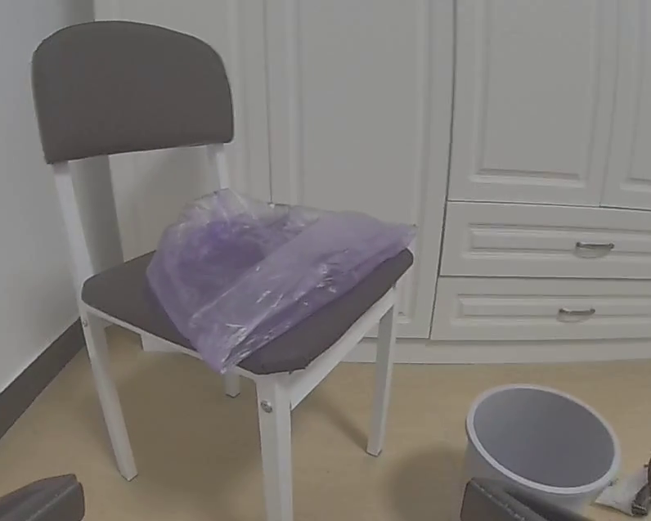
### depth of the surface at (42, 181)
Roughly 959 millimetres

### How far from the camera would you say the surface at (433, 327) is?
Roughly 1080 millimetres

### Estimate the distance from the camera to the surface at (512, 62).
Roughly 847 millimetres

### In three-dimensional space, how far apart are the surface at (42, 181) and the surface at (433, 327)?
Roughly 1096 millimetres

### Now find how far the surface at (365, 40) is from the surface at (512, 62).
Roughly 322 millimetres

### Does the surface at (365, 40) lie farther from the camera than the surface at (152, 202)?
No

